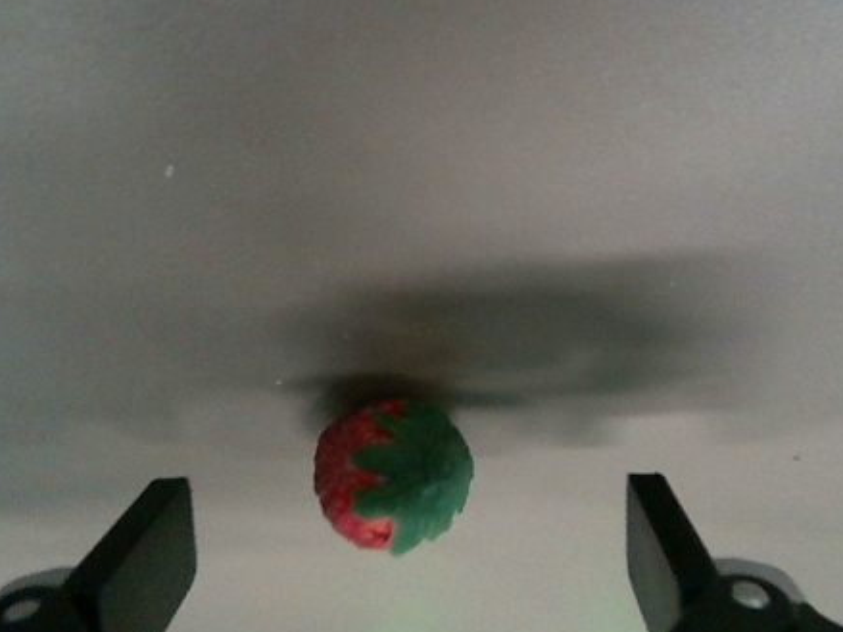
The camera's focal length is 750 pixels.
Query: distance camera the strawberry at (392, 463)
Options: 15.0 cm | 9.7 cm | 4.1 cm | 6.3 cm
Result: 15.0 cm
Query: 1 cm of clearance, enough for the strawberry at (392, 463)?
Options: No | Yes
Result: No
